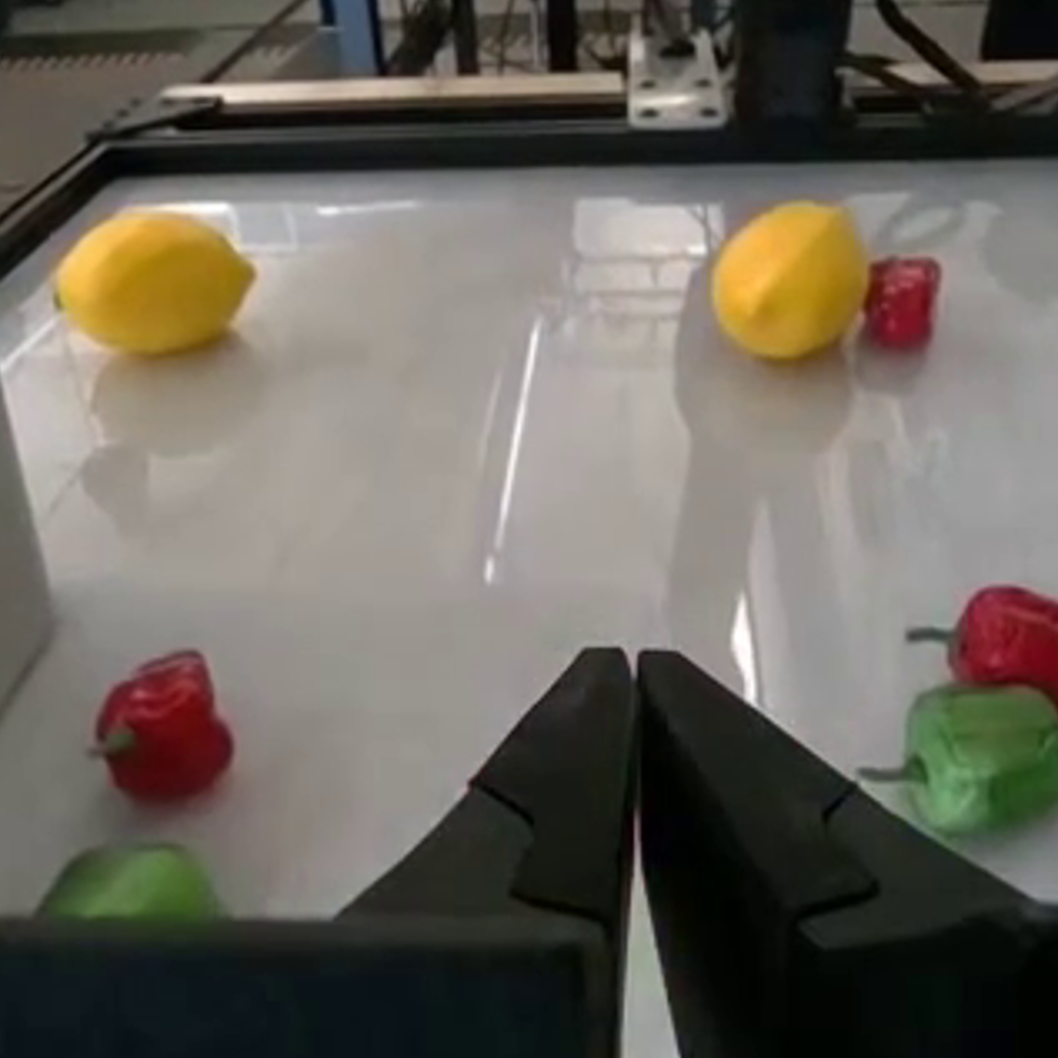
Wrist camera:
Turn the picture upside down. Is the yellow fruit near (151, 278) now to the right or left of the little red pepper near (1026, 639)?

right

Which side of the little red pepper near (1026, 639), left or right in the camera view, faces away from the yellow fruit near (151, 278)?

right

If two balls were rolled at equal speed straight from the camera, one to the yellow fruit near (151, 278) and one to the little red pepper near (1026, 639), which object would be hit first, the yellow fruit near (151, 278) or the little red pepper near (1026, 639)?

the little red pepper

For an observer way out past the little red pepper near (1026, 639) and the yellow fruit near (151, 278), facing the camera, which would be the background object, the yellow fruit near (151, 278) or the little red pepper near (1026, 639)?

the little red pepper

